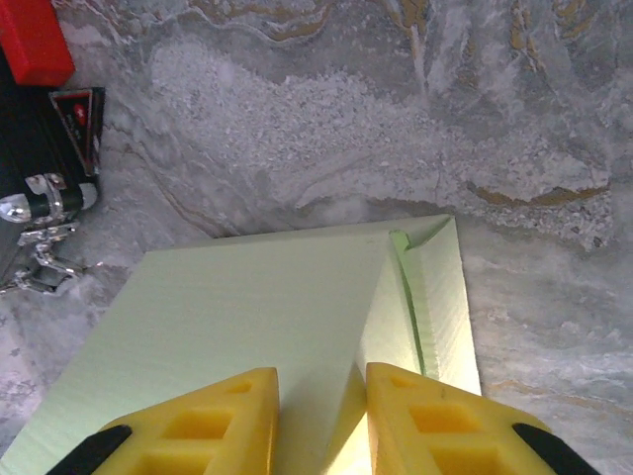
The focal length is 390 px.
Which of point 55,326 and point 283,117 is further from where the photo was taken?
point 55,326

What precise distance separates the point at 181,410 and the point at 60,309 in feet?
1.543

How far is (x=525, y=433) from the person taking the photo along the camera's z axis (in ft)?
0.198

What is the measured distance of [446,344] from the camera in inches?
5.09

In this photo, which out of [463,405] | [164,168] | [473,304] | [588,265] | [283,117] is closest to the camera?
[463,405]

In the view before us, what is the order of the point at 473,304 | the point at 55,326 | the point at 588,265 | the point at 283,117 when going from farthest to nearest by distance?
1. the point at 55,326
2. the point at 283,117
3. the point at 473,304
4. the point at 588,265

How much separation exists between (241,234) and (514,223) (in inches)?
5.47

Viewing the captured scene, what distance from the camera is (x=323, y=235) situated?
5.33 inches

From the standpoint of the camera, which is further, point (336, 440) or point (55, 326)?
point (55, 326)

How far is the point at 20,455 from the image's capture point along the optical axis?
14.2cm

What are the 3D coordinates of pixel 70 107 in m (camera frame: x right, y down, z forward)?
(-0.178, -0.094, 0.276)

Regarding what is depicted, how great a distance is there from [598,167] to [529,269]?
0.124 feet

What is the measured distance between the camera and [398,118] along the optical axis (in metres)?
0.144

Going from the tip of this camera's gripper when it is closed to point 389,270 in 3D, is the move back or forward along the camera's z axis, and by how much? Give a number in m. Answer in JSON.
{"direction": "forward", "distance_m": 0.020}

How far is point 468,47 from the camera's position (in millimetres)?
123

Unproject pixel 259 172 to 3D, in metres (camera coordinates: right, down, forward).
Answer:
(-0.029, -0.033, 0.194)

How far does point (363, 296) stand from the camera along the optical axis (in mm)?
107

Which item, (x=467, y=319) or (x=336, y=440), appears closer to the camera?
(x=336, y=440)

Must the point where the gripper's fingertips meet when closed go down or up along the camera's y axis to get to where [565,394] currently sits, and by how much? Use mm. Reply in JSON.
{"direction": "down", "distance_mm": 20}

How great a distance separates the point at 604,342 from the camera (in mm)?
123

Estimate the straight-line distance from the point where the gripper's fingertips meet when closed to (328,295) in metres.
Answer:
0.027

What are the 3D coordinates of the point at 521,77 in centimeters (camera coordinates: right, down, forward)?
(6.2, -4.9, 11.7)

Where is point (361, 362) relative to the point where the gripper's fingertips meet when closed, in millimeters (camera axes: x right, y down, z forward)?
(10, -4, 4)

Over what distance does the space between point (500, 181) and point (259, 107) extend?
4.41 inches

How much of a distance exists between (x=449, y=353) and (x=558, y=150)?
73 millimetres

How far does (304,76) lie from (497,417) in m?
0.144

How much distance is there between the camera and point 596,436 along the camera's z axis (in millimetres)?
133
